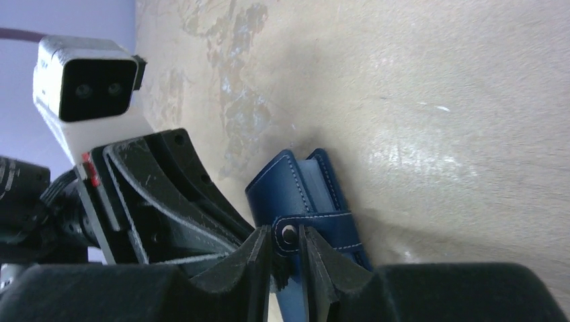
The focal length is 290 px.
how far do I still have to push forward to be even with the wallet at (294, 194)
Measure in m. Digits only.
0.029
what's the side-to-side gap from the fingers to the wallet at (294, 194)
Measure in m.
right by 0.005
